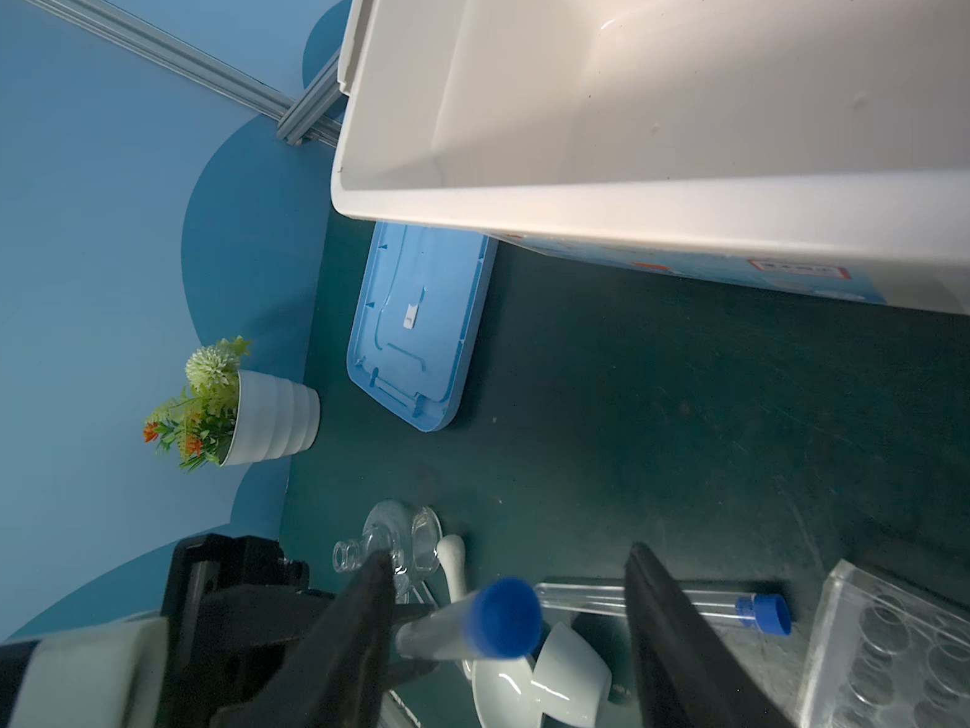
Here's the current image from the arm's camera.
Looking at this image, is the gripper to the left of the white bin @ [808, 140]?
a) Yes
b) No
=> a
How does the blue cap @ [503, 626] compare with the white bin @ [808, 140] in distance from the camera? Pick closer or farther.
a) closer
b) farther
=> a
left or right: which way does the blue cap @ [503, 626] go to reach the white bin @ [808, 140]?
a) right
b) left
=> a
